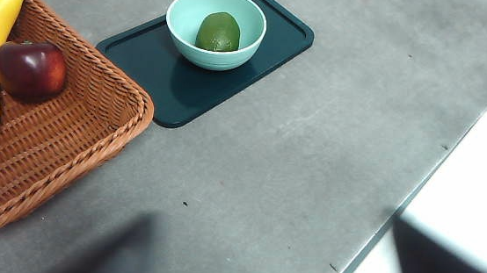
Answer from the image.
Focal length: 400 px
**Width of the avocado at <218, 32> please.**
Roughly 0.052m

